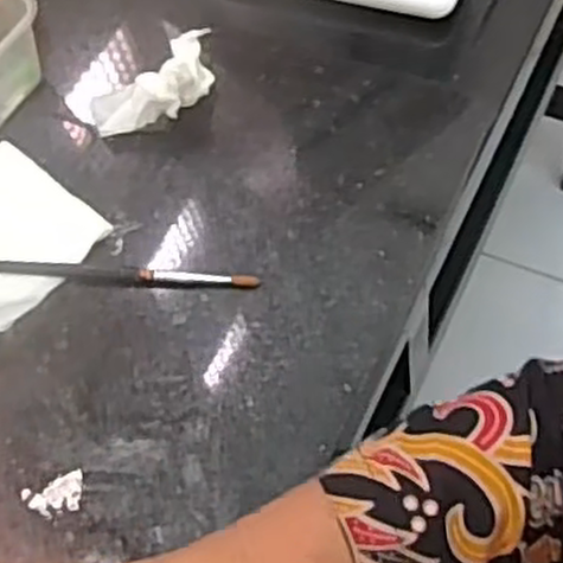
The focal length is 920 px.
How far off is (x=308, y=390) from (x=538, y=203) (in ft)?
3.313

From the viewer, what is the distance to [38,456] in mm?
422

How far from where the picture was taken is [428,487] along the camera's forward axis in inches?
12.86

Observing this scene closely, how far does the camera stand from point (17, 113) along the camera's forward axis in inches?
20.78

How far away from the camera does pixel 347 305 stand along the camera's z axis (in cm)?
44.0

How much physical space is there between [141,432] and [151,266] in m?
0.087

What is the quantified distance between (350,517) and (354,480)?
17 millimetres

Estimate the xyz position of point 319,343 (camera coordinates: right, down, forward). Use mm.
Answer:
(18, 29, 432)

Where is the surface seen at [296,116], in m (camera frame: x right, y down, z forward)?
(0.009, -0.090, 0.501)

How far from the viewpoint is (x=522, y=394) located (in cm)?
35.3

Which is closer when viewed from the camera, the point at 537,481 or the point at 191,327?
the point at 537,481

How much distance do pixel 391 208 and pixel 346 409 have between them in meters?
0.110

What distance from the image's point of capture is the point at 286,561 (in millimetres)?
305

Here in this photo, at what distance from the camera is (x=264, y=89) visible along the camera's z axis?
0.515m

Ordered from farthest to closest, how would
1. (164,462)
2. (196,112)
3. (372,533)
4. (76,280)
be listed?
(196,112)
(76,280)
(164,462)
(372,533)

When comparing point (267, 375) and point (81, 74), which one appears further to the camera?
point (81, 74)

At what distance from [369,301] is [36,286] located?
16.7cm

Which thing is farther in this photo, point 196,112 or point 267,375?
point 196,112

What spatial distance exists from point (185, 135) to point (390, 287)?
0.149 metres

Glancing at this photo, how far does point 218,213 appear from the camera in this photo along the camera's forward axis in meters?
0.476

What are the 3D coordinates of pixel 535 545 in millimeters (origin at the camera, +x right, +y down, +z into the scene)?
(94, 98, 338)

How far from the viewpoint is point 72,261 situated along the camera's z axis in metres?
0.471

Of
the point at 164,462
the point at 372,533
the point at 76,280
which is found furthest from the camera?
the point at 76,280
